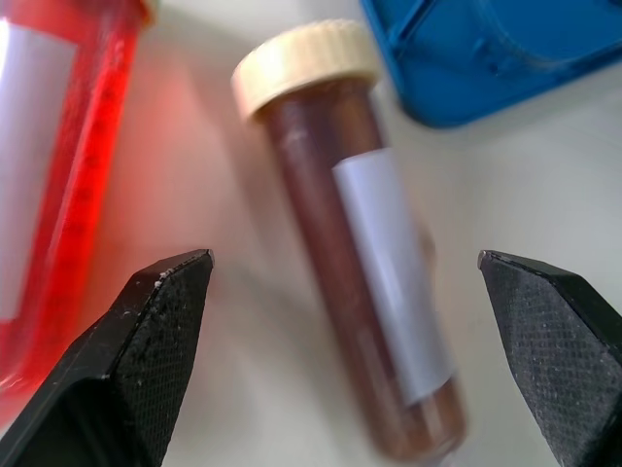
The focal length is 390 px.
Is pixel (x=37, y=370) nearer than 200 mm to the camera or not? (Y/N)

Y

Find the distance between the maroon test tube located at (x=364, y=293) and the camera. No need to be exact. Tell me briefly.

About 94 mm.

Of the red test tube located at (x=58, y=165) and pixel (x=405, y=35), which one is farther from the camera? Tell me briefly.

Pixel (x=405, y=35), by depth.

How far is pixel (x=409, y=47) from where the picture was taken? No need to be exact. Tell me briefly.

About 117 mm.

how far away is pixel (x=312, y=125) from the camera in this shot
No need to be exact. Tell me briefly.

90 mm.

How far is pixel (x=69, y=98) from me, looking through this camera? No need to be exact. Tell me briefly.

81 mm from the camera.

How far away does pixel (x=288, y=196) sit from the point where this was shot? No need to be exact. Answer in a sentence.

Its depth is about 98 mm.

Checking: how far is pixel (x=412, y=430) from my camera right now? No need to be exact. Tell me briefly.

Estimated at 97 mm.

